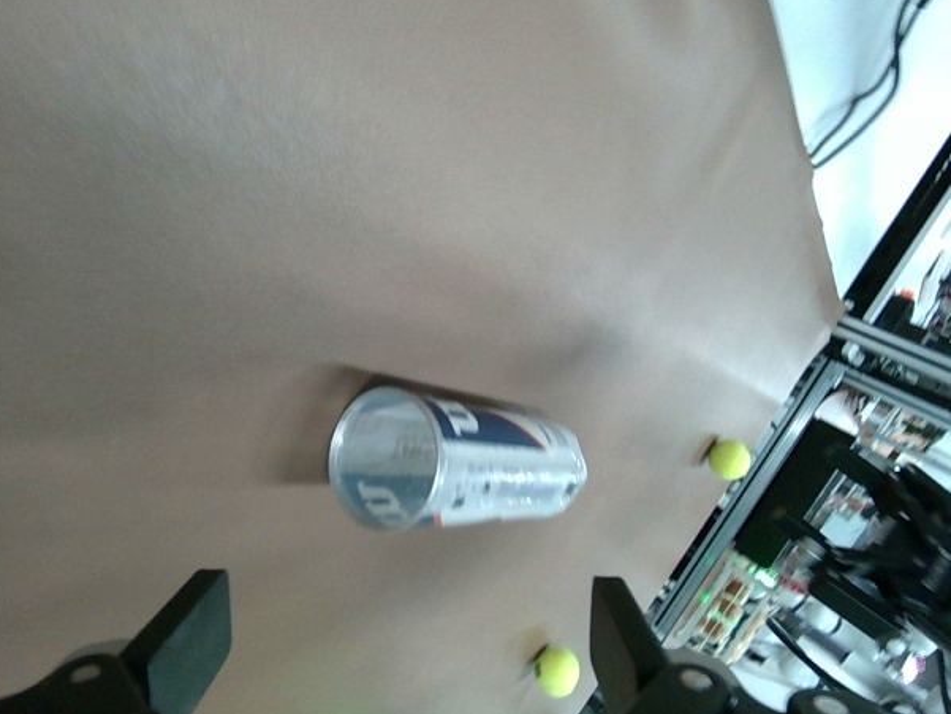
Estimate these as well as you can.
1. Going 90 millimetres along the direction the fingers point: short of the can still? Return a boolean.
true
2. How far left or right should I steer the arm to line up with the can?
35 millimetres right
